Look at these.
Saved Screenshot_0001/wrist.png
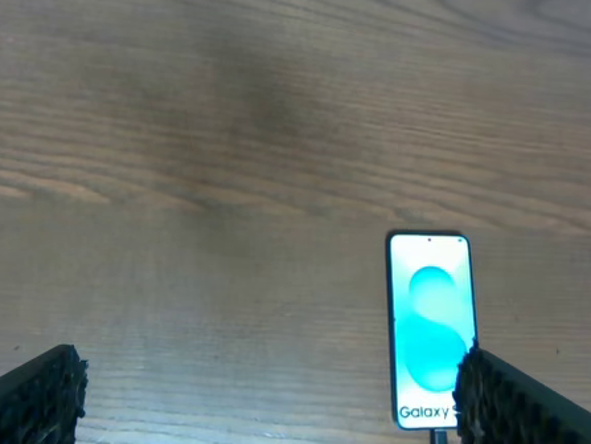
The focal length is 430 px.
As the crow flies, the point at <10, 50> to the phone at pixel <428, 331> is 42 centimetres.
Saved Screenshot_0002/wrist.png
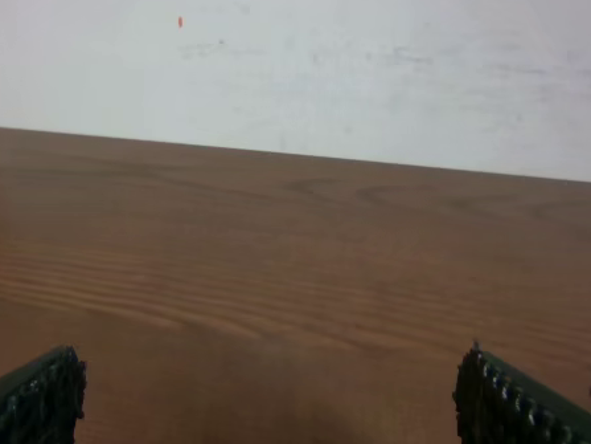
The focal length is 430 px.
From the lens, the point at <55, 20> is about 54 centimetres away.
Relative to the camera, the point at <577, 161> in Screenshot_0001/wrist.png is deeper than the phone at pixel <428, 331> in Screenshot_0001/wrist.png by 8 centimetres.
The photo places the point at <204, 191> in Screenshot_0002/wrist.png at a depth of 51 centimetres.
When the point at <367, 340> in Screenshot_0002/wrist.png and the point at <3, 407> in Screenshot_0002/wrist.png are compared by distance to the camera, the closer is the point at <3, 407> in Screenshot_0002/wrist.png.
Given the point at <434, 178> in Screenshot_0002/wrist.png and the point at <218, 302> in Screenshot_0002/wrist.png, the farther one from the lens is the point at <434, 178> in Screenshot_0002/wrist.png.
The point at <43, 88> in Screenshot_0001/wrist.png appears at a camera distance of 34 centimetres.
